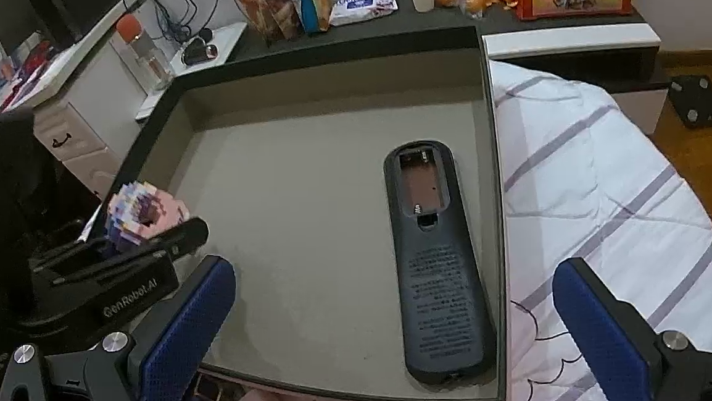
A robot computes the horizontal offset from the remote to the bricks in image pixels, with x increasing rightward. Is that offset negative or positive?
negative
For someone looking through this camera's viewfinder, is the bricks on their left or right?
left
